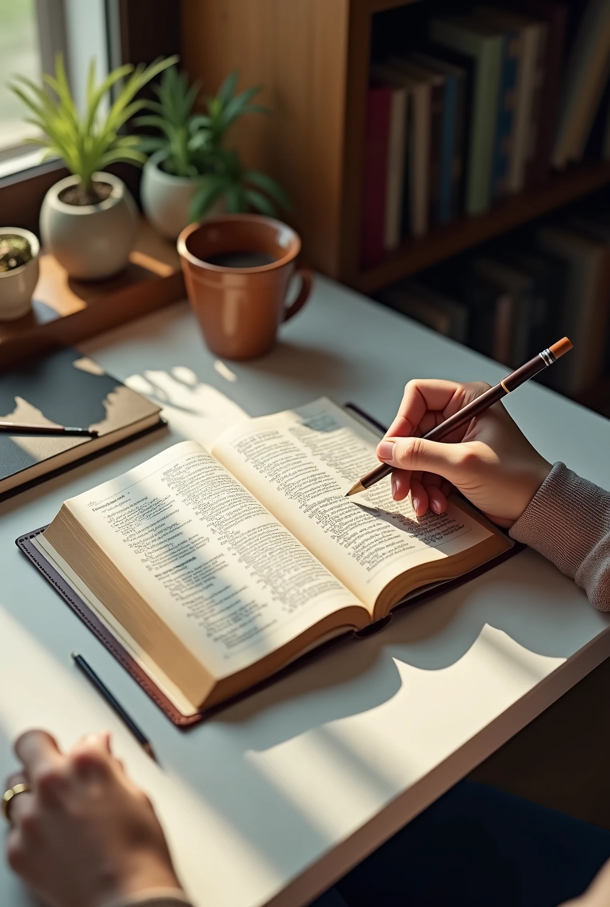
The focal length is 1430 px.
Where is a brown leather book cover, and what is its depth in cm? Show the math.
Position in the image: (150, 682)
Opposite edges: (91, 631), (520, 548)
Size in the image = √((520 − 91)² + (631 − 548)²) = 437 px
Physical size ≈ 22.4 cm
Depth = focal length × physical size ÷ size in the image = 1430 × 22.4 ÷ 437 = 73.3 cm
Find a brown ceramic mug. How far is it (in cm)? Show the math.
Position in the image: (241, 281)
Opposite edges: (236, 214), (247, 357)
Size in the image = √((247 − 236)² + (357 − 214)²) = 143 px
Physical size ≈ 9.3 cm
Depth = focal length × physical size ÷ size in the image = 1430 × 9.3 ÷ 143 = 93.0 cm
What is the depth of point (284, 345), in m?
0.962
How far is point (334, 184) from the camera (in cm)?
100.9
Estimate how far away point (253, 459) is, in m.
0.818
